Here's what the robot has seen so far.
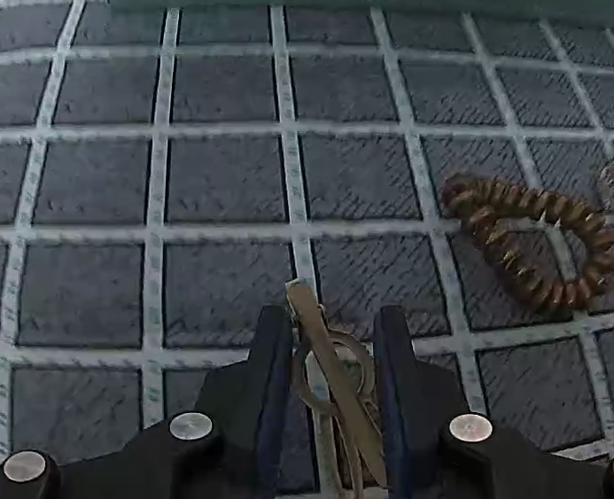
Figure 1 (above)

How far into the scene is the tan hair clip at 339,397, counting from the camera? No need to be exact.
Roughly 14 centimetres.
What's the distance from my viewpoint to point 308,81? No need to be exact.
Roughly 19 centimetres.
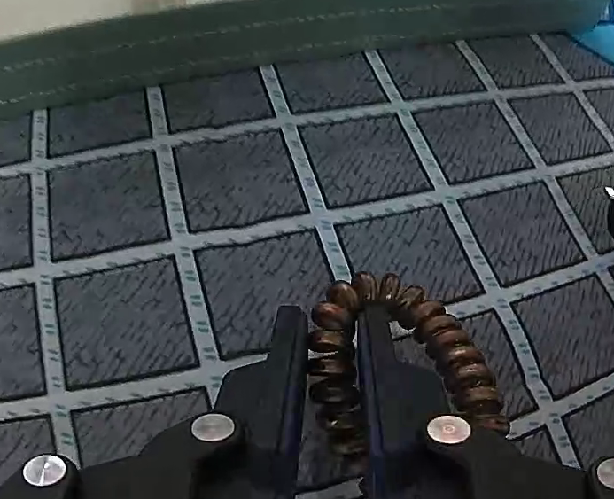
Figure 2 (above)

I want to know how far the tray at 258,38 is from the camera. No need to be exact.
Roughly 18 centimetres.
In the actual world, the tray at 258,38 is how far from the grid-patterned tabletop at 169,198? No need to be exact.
Roughly 6 centimetres.
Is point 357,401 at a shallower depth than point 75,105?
Yes.
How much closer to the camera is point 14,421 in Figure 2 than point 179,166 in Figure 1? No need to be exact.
4 centimetres.
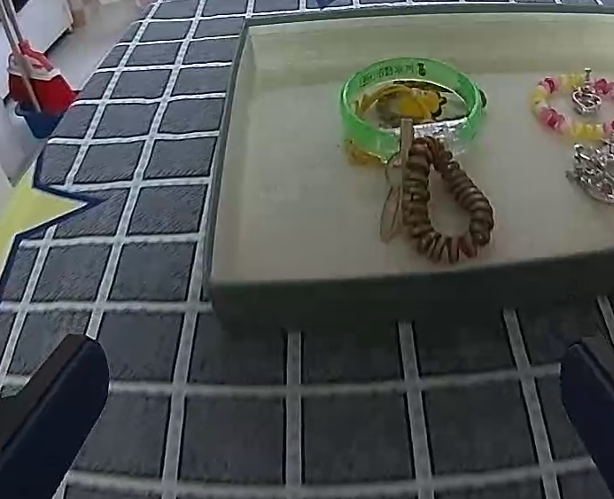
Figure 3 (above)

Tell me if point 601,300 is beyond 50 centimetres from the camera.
No.
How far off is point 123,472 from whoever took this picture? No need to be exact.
Roughly 18 centimetres.
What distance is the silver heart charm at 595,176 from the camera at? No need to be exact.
Roughly 24 centimetres.
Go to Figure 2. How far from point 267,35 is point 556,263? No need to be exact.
Roughly 12 centimetres.
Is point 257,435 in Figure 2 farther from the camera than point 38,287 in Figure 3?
No.
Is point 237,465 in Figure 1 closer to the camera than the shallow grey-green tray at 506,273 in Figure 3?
Yes.
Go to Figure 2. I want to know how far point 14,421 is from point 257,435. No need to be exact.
Roughly 8 centimetres.
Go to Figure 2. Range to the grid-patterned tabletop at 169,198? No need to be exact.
Roughly 16 centimetres.
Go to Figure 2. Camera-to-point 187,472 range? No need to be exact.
Roughly 7 centimetres.
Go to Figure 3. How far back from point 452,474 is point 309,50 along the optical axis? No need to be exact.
Roughly 16 centimetres.
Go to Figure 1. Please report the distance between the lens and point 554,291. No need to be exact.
Roughly 15 centimetres.
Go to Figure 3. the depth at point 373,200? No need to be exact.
Roughly 25 centimetres.
